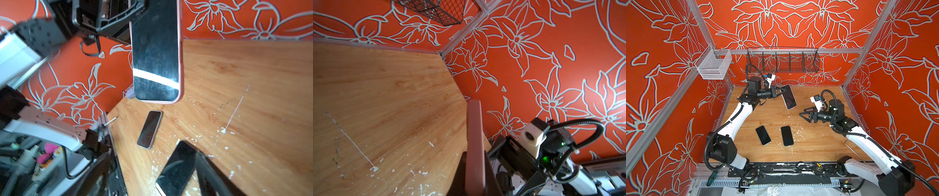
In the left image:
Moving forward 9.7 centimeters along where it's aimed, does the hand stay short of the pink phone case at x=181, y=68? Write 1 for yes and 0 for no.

0

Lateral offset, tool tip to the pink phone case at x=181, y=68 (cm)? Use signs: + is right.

+3.2

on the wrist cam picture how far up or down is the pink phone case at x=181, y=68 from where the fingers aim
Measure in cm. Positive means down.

-5.8

